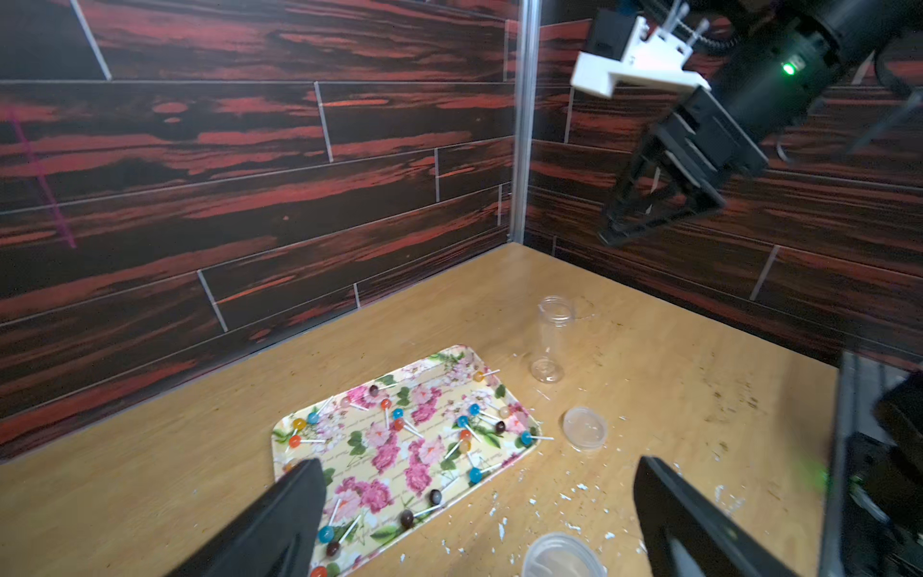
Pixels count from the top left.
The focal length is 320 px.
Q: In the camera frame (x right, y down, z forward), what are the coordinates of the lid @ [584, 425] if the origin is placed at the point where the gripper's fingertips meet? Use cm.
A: (14.9, 11.6, 33.7)
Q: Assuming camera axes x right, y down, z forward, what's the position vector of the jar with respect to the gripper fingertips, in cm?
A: (11.8, -2.8, 36.7)
